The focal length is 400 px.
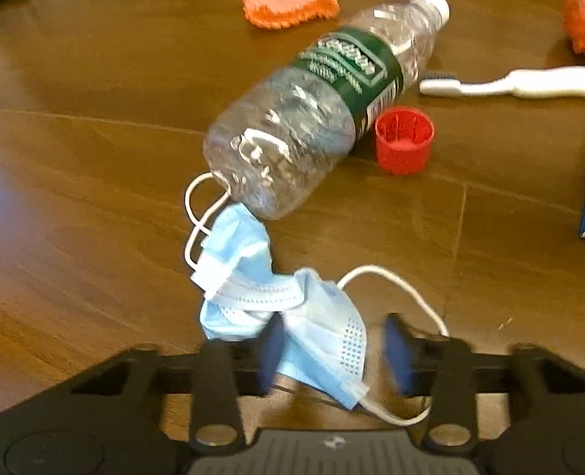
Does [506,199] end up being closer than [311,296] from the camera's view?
No

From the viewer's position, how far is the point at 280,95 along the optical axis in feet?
0.681

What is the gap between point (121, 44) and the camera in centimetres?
38.5

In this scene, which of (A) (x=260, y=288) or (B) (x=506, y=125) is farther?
(B) (x=506, y=125)

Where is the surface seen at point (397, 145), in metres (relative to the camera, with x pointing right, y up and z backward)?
(0.065, 0.058, -0.239)

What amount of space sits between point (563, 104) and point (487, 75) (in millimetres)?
68

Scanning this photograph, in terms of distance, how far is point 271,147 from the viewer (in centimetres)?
20.0

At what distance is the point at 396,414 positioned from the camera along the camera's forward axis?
6.85 inches

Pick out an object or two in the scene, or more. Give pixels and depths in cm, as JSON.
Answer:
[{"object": "floor", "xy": [76, 109], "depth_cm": 33.6}]

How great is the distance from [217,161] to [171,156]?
0.270 ft

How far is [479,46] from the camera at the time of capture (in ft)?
0.975

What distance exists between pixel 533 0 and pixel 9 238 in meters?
0.580

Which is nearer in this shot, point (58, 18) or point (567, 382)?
point (567, 382)

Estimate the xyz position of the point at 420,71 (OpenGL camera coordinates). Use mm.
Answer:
(89, 118, -256)

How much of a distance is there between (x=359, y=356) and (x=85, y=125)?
0.991ft

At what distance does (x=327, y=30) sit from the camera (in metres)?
0.332

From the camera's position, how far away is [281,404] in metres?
0.186

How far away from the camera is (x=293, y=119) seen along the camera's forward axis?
0.668 feet
